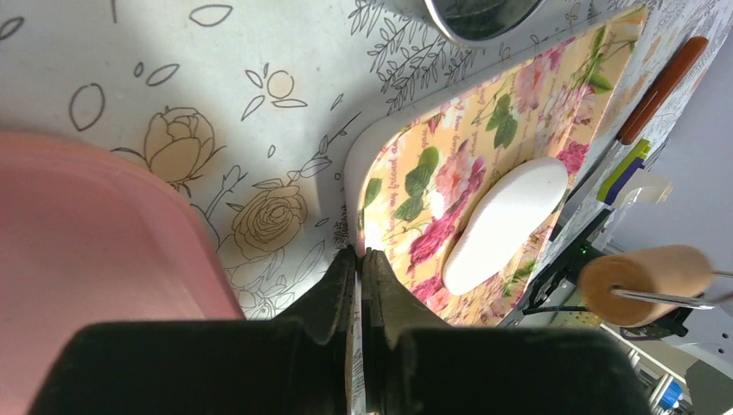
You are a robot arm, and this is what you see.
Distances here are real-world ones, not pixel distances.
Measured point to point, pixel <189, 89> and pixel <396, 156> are 7.9 centimetres apart.
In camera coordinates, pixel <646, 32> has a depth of 27.3 centimetres.
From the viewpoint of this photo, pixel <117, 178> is 7.8 centimetres away.
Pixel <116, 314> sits 9.7 centimetres from the camera.
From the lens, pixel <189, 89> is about 8.2 centimetres away.
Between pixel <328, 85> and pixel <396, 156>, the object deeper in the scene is pixel <396, 156>.
